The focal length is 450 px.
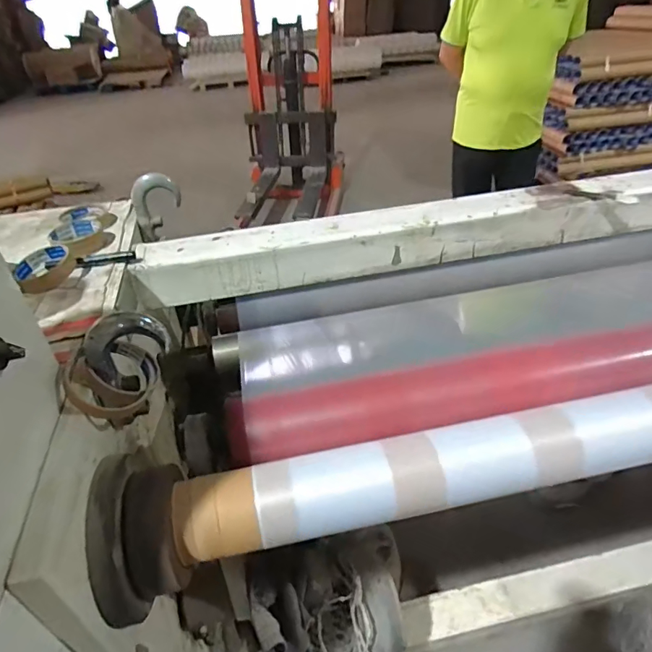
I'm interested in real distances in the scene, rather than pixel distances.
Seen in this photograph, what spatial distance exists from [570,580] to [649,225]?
0.94 meters

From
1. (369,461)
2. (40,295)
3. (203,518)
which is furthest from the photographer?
(40,295)

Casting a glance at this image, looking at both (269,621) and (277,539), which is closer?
(277,539)

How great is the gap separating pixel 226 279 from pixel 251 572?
61.1cm

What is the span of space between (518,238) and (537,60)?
147.8 centimetres

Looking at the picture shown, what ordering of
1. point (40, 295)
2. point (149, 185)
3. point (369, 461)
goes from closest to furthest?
1. point (369, 461)
2. point (40, 295)
3. point (149, 185)

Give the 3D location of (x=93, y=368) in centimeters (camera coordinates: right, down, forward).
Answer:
(-23.0, 4.2, 43.2)

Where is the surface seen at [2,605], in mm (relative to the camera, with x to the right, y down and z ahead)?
(-216, 186, 287)

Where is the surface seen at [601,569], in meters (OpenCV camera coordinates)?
(0.732, 0.651, 1.242)

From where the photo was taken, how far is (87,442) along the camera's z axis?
410mm

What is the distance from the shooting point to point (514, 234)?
754 mm

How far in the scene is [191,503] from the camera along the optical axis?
42.4 cm

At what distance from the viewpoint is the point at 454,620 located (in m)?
1.15

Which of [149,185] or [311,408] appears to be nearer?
[311,408]

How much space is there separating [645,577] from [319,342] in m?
1.11

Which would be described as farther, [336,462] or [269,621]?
[269,621]

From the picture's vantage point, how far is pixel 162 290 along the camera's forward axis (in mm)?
664

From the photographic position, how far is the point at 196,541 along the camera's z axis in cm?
41.0

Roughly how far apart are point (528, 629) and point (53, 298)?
4.380ft

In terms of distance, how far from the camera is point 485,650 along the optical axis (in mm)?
1146

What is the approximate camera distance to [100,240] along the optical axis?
703 mm

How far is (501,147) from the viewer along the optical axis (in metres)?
1.99

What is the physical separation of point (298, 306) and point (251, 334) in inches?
12.24
